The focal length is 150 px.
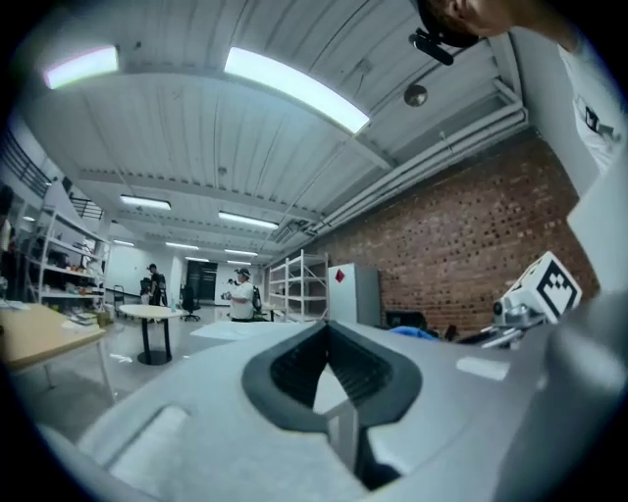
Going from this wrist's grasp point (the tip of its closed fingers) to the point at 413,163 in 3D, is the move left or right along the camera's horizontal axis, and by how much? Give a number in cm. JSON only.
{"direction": "right", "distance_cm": 101.7}

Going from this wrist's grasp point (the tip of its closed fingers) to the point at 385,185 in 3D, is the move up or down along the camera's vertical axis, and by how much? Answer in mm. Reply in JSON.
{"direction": "up", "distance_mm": 890}

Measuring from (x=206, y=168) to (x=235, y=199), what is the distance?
2.404ft

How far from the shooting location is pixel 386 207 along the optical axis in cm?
210.1

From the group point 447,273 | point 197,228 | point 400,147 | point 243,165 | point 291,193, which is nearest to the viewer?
point 447,273

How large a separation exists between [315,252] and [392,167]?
2.619 m

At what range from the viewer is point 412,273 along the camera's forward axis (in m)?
1.639

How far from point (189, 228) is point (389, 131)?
477.5 centimetres

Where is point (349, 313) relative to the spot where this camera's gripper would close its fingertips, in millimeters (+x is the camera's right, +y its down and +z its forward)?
(345, 724, 1540)

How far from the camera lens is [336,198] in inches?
107.30

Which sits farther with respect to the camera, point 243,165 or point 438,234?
point 243,165

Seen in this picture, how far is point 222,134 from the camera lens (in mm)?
1265

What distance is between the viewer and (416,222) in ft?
5.460

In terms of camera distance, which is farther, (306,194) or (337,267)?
(306,194)

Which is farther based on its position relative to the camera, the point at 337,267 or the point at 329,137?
the point at 337,267

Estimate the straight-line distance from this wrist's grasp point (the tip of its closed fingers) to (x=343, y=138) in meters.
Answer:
1.684

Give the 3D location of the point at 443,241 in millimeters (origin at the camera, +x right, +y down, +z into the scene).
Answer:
(1376, -76, 1367)

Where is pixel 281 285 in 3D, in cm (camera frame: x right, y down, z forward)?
(-122.3, 117.3, 442.1)

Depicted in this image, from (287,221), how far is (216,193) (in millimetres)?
1739

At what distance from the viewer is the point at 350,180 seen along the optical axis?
222.7cm

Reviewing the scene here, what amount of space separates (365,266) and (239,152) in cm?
246.5

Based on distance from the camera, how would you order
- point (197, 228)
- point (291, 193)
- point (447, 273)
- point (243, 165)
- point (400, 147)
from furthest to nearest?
point (197, 228) → point (291, 193) → point (243, 165) → point (400, 147) → point (447, 273)

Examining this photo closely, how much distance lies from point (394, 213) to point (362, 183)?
75.6 cm

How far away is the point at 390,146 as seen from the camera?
1.528m

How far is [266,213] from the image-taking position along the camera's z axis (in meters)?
3.173

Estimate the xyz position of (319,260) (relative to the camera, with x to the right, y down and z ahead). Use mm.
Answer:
(-19, 264, 3219)

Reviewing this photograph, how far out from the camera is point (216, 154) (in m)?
1.512
